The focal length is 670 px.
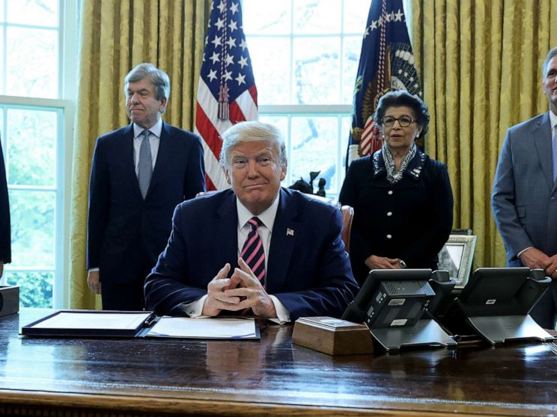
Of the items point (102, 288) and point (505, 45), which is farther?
point (505, 45)

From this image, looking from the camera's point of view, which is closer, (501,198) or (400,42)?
(501,198)

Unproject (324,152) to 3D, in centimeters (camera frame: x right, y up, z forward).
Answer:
(33, 40, 476)

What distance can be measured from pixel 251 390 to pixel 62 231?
3.77 meters

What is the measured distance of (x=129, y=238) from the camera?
335cm

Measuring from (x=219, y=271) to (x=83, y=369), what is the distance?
0.80m

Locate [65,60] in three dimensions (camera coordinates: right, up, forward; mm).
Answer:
(-1513, 1051, 4670)

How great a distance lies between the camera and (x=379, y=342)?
5.22ft

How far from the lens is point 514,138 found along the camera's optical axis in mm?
3522

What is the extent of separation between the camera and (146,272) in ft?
11.1

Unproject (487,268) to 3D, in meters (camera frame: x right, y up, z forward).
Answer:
(0.52, -0.15, 1.69)

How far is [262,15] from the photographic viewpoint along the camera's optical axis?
483 cm

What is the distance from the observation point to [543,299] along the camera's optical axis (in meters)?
3.33

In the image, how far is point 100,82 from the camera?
441 cm

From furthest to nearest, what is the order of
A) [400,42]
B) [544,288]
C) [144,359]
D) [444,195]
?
[400,42]
[444,195]
[544,288]
[144,359]

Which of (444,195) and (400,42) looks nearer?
(444,195)

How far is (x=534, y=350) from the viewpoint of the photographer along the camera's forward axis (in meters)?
1.68

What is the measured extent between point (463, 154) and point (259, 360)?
3.19 metres

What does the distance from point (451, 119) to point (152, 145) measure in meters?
1.97

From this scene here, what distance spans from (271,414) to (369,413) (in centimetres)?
16

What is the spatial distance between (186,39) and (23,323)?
2.94 meters

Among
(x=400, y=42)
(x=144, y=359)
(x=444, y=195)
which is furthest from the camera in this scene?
(x=400, y=42)

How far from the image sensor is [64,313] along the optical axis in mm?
1994
